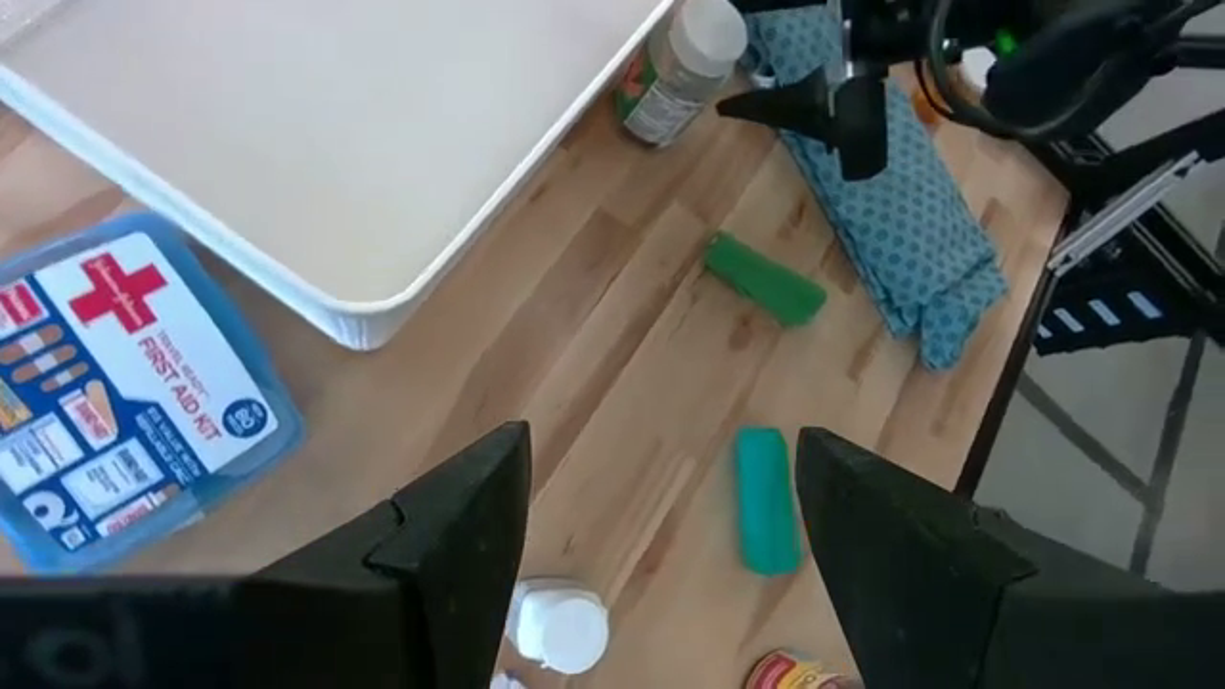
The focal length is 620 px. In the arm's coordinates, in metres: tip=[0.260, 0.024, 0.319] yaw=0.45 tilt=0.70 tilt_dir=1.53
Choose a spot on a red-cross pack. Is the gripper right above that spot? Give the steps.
Red-cross pack: at (115, 383)
Where the gripper would land: (452, 496)
Gap right in the image ≈ -0.176 m
Gap up in the image ≈ 0.052 m
Image right, in the arm's axes = (cos(yaw), sin(yaw)) = (cos(0.45), sin(0.45)) = (0.900, 0.435)
Image up, in the arm's axes = (-sin(yaw), cos(yaw)) = (-0.435, 0.900)
Move = gap right × image right + gap up × image up = -0.176 × (0.900, 0.435) + 0.052 × (-0.435, 0.900) = (-0.181, -0.030) m
Target = tip + move = (0.260, 0.024) + (-0.181, -0.030) = (0.079, -0.006) m
Distance to move = √((-0.181)² + (-0.030)²) = 0.183 m
Lined up (within 0.02 m)? 0.183 ≥ 0.02, so no
